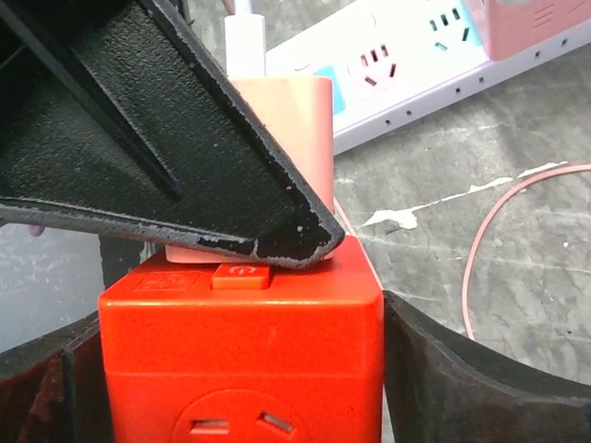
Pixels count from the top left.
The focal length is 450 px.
Measured from the gripper's fingertips, the farther of the red cube adapter and the white power strip is the white power strip.
In camera directions, the pink charger at (515, 23) must be moved to the red cube adapter at (243, 344) by 0.114 m left, 0.120 m down and 0.111 m back.
